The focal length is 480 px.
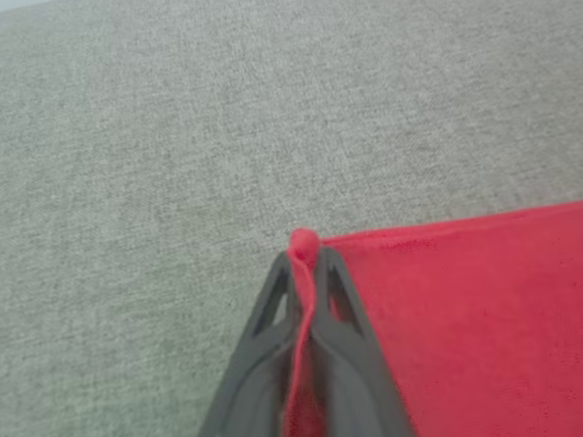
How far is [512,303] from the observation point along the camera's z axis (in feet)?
0.332

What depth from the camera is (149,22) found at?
0.190 meters

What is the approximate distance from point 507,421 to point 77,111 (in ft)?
0.495

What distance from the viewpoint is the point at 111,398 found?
9.8 cm

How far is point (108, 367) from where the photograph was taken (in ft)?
0.335

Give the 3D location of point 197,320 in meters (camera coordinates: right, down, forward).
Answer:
(-0.021, 0.023, 0.106)

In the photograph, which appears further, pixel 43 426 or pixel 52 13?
pixel 52 13

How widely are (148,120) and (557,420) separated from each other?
134mm

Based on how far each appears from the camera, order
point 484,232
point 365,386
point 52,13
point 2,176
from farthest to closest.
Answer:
point 52,13
point 2,176
point 484,232
point 365,386

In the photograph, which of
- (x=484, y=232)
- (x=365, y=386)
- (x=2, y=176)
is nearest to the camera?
(x=365, y=386)

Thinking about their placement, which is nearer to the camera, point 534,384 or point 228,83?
point 534,384

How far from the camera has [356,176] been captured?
0.126 metres

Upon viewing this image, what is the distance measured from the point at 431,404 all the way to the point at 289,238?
0.049 metres

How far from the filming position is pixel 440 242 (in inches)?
4.41

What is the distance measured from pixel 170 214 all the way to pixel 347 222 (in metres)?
0.046

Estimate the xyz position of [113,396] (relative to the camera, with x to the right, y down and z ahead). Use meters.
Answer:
(-0.038, 0.038, 0.098)

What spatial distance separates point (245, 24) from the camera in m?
0.179

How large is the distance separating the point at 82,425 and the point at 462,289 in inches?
3.41

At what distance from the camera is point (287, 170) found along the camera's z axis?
0.129 metres

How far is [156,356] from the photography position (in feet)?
0.336

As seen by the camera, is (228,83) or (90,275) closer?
(90,275)

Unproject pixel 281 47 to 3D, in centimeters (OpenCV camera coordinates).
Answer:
(-0.3, -5.9, 16.6)

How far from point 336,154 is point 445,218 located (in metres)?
0.035
